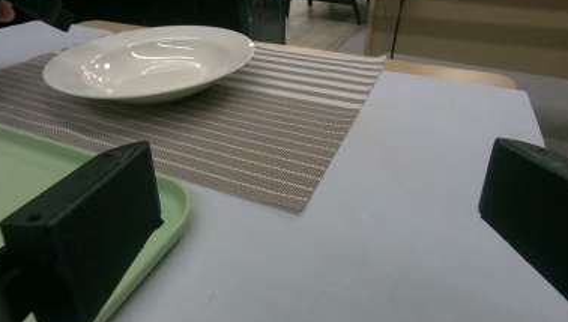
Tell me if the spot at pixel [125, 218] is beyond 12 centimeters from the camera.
nope
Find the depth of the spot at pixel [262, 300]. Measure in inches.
~6.5 inches
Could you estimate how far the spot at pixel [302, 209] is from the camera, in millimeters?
~213 millimeters
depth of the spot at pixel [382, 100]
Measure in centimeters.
~33.6 centimeters
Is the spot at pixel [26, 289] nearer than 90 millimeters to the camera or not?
yep
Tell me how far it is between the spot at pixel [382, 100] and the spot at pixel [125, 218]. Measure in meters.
~0.306 meters
